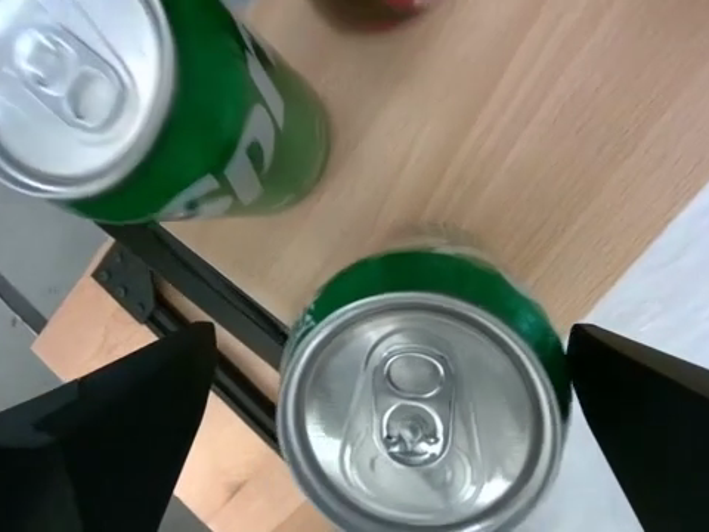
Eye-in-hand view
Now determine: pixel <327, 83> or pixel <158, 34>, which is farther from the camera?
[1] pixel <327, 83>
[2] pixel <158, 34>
1
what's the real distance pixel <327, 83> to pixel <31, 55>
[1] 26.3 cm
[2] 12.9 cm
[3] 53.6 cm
2
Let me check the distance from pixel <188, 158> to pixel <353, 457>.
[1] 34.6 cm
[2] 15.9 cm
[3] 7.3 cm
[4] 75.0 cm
3
